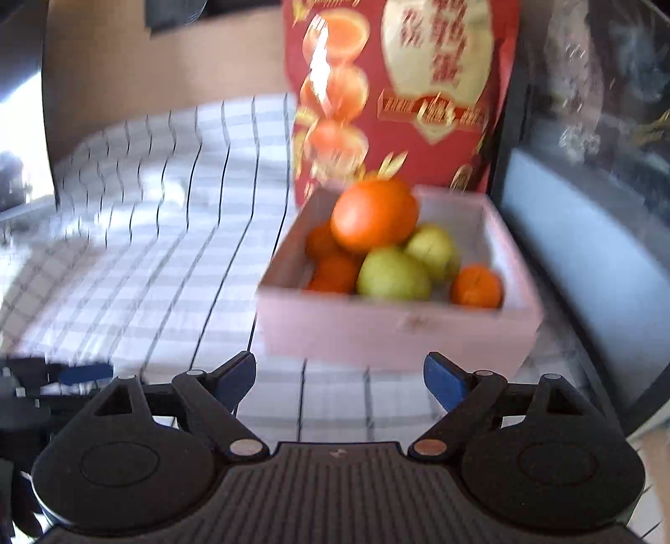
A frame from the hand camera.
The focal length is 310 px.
> How far does the camera sit from the pink box at pixel (394, 327)?
The distance between the lens and the pink box at pixel (394, 327) is 201mm.
> Q: distance between the pink box at pixel (394, 327) and the large orange at pixel (375, 216)?
A string stretched from the pink box at pixel (394, 327) to the large orange at pixel (375, 216) would measure 102mm.
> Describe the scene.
A pink open box holding orange and green fruits sits on a white cloth with dark grid lines. Behind it stands a red package with pictures of orange fruit and gold lettering. Black gripper parts are visible along the bottom of the view.
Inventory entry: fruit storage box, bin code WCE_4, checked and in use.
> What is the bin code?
The bin code is WCE_4.
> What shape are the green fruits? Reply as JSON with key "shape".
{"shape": "round"}
> What depth would a depth sensor at the camera report for the point at (154, 316)?
The point at (154, 316) has a depth from the camera of 278mm.
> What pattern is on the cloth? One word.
Checked
